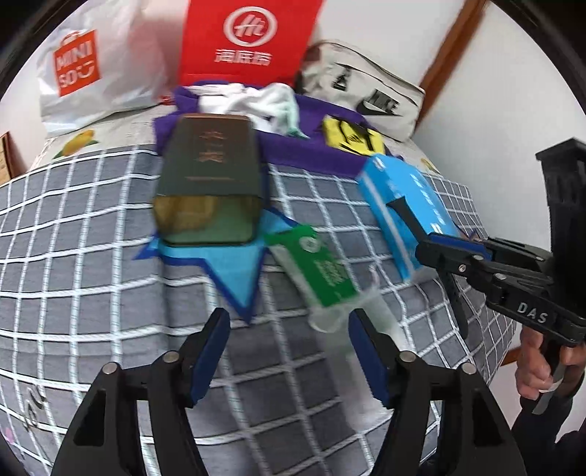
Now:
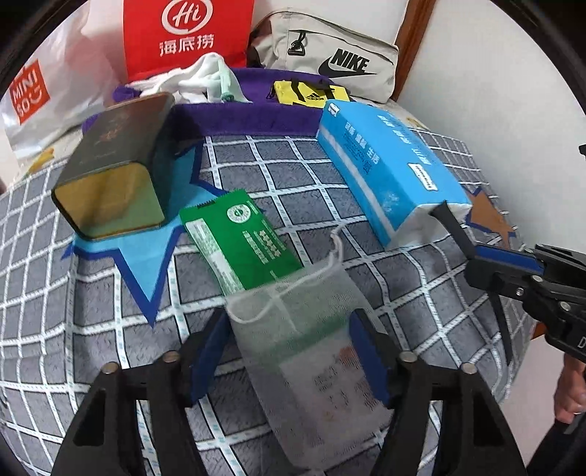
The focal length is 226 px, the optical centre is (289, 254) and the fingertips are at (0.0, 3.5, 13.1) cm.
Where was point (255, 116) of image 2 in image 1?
[315, 155]
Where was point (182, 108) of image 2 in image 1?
[259, 135]
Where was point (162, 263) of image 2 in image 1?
[251, 277]
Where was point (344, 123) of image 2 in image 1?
[387, 178]
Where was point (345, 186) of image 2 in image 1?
[378, 229]
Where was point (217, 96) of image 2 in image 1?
[281, 126]
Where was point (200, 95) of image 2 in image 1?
[264, 120]
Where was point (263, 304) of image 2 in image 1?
[335, 319]
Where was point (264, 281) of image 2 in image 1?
[334, 300]
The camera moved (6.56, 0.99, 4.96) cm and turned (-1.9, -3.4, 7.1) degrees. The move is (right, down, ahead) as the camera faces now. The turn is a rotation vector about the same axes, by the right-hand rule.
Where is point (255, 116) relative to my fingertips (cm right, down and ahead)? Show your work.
Match in image 1: (315, 155)
Lens distortion: too large to triangulate
Estimated depth ≈ 20.0 cm
Right of the camera ≈ -3.6 cm
Down from the camera ≈ -14.3 cm
Offset = (right, down, depth) - fingertips = (-3.6, -14.3, 20.0) - (0.0, 3.5, 13.1) = (-3.6, -17.8, 6.9) cm
If I closed now, would that point be between the fingertips? no
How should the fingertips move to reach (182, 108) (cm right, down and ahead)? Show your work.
Match in image 1: (259, 135)
Lens distortion: too large to triangulate
Estimated depth ≈ 16.8 cm
Right of the camera ≈ -10.5 cm
Down from the camera ≈ -14.3 cm
Offset = (right, down, depth) - fingertips = (-10.5, -14.3, 16.8) - (0.0, 3.5, 13.1) = (-10.5, -17.8, 3.7) cm
If I closed now, would that point be between the fingertips? no
